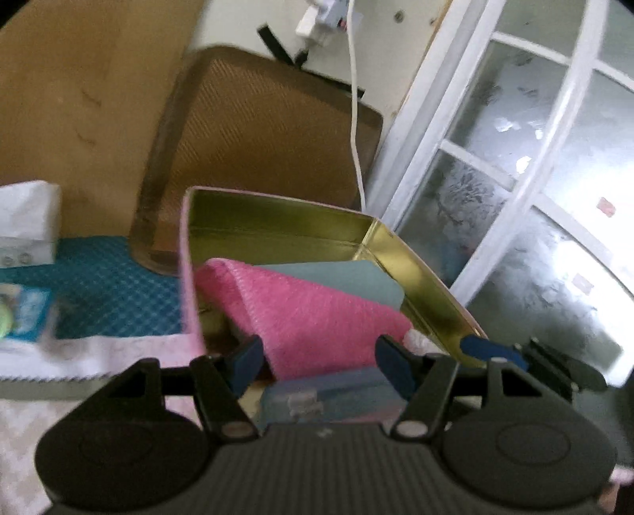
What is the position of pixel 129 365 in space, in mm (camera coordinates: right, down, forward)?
(-153, 74, 185)

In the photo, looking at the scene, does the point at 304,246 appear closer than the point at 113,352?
No

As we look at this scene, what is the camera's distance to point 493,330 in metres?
0.42

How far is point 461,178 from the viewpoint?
1.579 ft

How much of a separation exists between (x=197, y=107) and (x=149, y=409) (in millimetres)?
357

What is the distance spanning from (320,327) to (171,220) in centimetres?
26.8

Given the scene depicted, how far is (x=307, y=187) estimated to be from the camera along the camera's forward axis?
453 mm

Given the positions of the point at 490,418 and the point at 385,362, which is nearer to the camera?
the point at 490,418

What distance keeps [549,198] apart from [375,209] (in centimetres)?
35.8

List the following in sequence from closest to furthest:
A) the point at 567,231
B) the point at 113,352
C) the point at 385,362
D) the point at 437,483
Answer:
the point at 437,483, the point at 385,362, the point at 113,352, the point at 567,231

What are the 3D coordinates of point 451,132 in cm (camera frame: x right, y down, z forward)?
(24.5, -26.7, 48.5)

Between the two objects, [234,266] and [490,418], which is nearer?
[490,418]

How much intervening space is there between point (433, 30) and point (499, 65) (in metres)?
0.15

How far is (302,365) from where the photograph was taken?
0.702 ft

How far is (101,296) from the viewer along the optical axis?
0.735ft

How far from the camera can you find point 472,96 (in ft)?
1.43

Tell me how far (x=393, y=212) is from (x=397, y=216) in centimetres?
1.4

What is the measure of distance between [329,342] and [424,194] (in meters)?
0.42

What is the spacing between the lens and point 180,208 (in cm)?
36.6

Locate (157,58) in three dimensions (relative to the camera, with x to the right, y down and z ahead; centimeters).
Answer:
(-19.8, -25.1, 23.7)

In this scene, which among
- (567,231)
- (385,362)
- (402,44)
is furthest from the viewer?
(402,44)

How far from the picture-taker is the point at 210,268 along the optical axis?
0.24 metres

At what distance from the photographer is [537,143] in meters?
0.35
